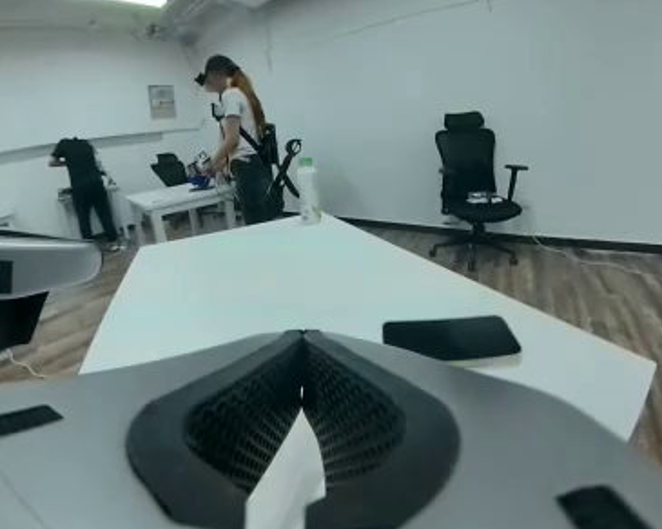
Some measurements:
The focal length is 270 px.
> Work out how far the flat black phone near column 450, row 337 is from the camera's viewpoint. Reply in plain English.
Around 0.34 m.
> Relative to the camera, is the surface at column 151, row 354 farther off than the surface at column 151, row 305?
no
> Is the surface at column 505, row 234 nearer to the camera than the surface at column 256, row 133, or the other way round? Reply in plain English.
The surface at column 256, row 133 is in front.
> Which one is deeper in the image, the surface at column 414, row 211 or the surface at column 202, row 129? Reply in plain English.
The surface at column 202, row 129 is farther.
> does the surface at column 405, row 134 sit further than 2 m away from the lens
yes
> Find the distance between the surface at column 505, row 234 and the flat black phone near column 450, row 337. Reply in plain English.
Close to 2.53 m.
